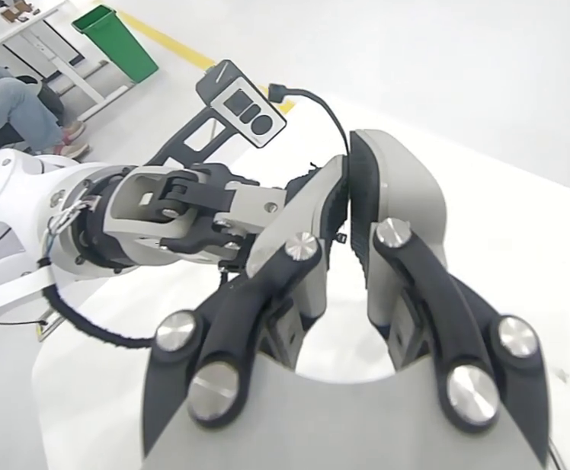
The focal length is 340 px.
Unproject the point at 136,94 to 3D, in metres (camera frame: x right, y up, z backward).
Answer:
(-1.051, 1.025, -2.488)

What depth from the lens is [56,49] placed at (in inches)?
117.16

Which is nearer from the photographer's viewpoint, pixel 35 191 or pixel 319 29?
pixel 35 191

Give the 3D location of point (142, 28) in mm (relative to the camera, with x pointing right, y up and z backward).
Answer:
(-1370, 1999, -3180)

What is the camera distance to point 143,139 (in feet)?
7.00

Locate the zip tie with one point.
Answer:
(343, 235)

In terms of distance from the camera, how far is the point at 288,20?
2.17 meters

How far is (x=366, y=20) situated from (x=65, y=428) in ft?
6.94

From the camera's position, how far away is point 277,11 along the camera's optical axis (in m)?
2.31

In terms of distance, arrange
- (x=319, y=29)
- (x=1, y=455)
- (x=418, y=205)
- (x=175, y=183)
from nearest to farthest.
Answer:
(x=418, y=205), (x=175, y=183), (x=1, y=455), (x=319, y=29)

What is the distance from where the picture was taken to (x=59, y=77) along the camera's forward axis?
126.25 inches

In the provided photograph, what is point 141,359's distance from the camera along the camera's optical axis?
1.670 ft

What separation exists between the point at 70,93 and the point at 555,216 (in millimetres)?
3517

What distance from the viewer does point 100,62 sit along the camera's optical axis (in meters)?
3.07

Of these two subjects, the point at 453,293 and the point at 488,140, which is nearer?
the point at 453,293

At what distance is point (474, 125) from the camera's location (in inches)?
46.36

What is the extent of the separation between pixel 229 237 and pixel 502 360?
15.7 cm

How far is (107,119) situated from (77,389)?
2378 millimetres
